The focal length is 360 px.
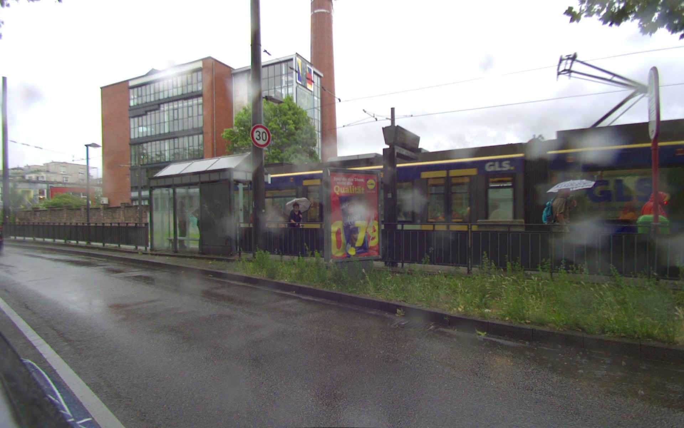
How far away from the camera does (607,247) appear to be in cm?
604

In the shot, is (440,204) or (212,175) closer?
(440,204)

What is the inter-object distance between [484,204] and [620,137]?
3250mm

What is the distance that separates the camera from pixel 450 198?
388 inches

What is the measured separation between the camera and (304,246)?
9183 mm

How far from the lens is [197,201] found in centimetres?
1142

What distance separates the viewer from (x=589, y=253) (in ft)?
20.3

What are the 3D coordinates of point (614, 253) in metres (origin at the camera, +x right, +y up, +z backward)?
(4.68, -0.67, -5.99)

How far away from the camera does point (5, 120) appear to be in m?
22.6

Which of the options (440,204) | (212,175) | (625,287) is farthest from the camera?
(212,175)

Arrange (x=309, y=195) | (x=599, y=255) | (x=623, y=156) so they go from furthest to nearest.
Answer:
(x=309, y=195) → (x=623, y=156) → (x=599, y=255)

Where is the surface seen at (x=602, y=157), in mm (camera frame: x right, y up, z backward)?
(6143, 1233, -8217)

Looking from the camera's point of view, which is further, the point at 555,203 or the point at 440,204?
the point at 440,204

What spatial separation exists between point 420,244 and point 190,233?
7705mm

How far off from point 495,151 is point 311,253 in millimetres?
5551

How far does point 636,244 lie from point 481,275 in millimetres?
2471

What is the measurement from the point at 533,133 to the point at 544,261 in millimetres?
3991

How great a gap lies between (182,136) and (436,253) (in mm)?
38584

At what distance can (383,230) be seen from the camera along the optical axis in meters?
7.78

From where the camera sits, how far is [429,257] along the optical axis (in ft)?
24.6

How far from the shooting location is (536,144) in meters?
9.03

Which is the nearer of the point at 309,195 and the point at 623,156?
the point at 623,156

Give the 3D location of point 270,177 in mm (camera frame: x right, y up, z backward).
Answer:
(-2246, 1148, -12014)
